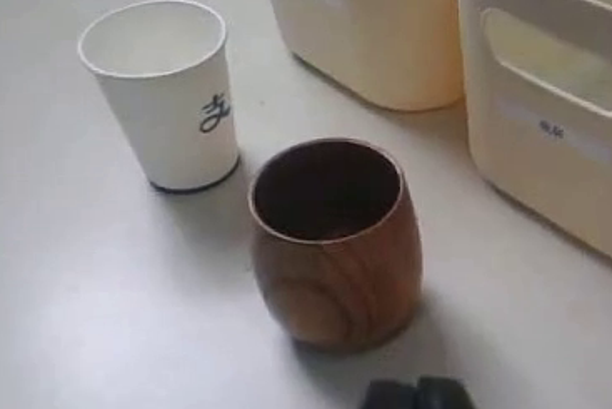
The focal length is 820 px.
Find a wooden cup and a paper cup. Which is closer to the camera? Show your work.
Wooden cup: at (336, 244), depth ≈ 31.6 cm
Paper cup: at (154, 54), depth ≈ 45.7 cm
Depths: 31.6 < 45.7
Closer: wooden cup
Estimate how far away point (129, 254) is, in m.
0.427
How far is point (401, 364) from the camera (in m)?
0.368
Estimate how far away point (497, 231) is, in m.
0.426
